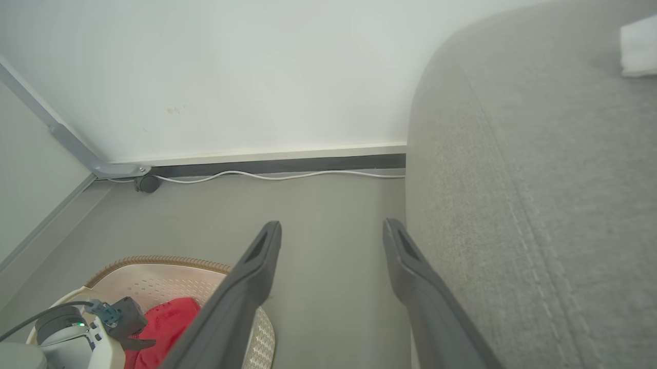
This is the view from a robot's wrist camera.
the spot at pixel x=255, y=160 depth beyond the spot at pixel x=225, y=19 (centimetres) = 25.7
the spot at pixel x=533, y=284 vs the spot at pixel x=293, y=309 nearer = spot at pixel x=533, y=284
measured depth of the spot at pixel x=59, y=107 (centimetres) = 68.6
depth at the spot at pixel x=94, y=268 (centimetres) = 62.1
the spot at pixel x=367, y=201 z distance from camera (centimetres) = 61.2
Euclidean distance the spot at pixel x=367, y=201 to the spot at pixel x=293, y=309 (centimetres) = 30.0
